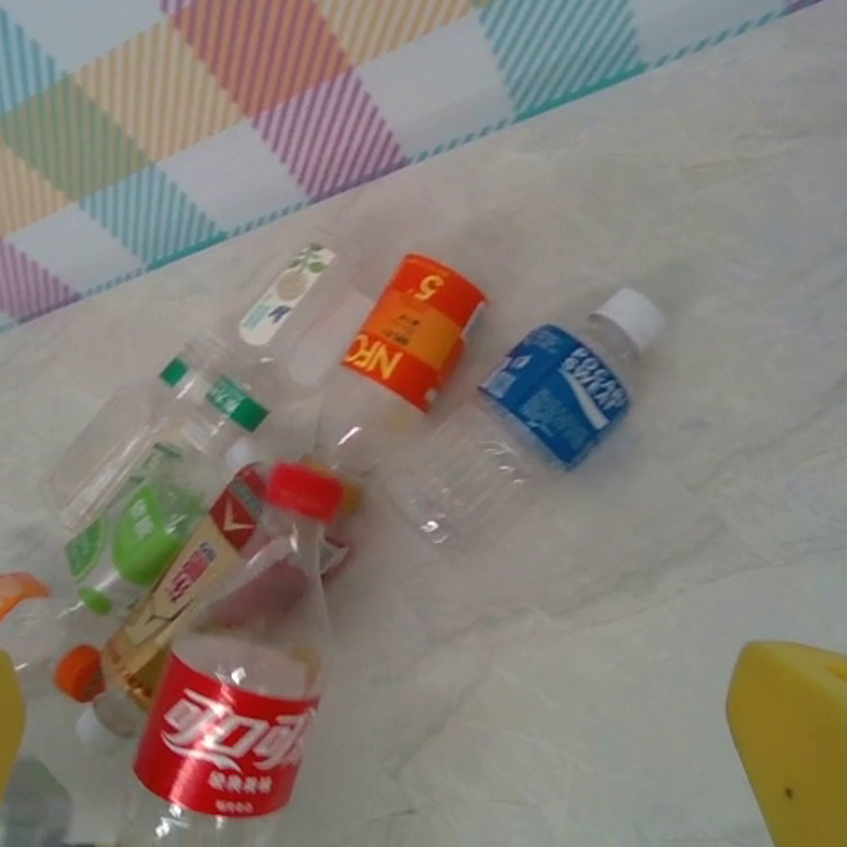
Query: Ignoring how they appear in the image, which is smaller: the red cap seen at (303,489) or the bottle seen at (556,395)?
Result: red cap
Query: Which way, left or right, should the bottle be dragged across the image to reach the red cap seen at (303,489)?
Result: left
